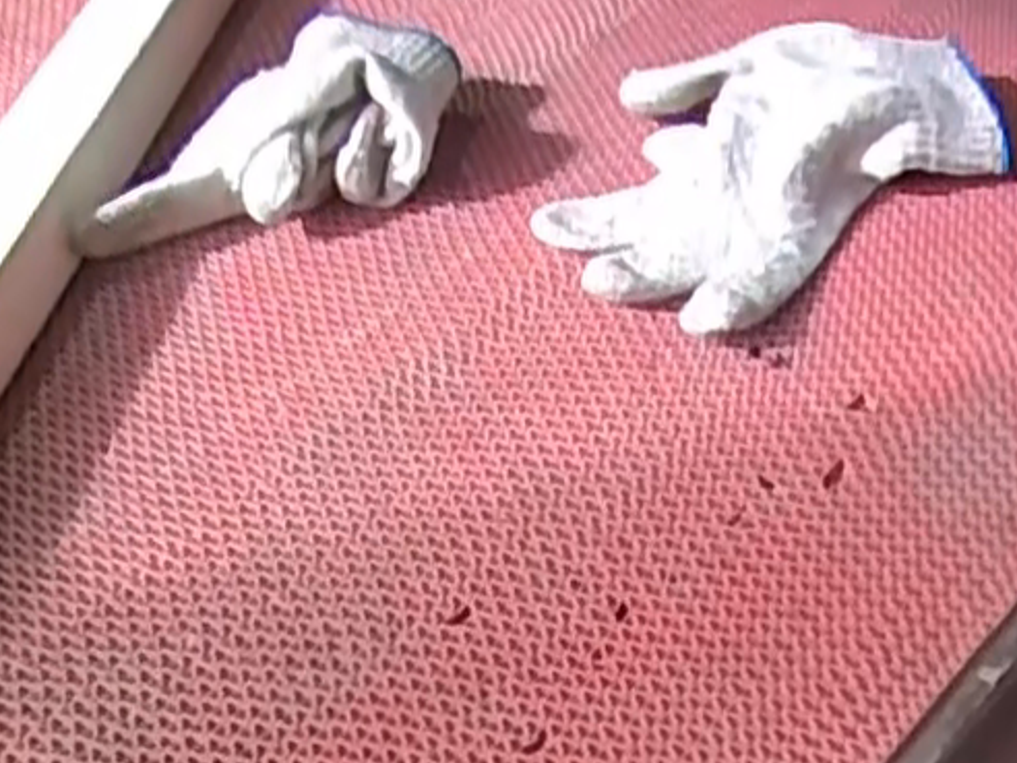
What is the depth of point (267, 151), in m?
0.50
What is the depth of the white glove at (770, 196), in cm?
52.1
